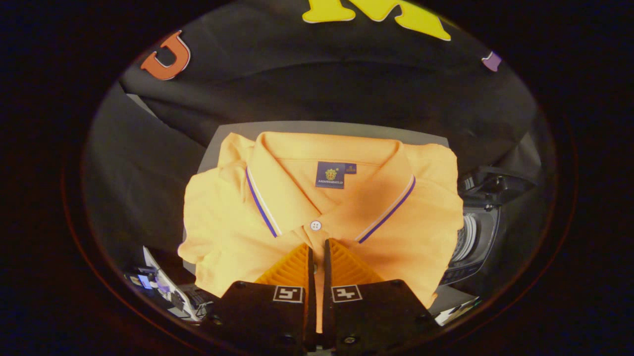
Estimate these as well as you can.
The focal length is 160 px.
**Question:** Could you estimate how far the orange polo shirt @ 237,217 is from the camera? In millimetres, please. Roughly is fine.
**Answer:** 166 millimetres

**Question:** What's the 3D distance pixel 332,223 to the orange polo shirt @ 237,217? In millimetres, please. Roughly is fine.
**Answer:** 111 millimetres

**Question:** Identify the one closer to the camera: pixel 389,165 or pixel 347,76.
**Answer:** pixel 389,165

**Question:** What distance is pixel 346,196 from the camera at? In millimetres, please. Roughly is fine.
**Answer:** 161 millimetres

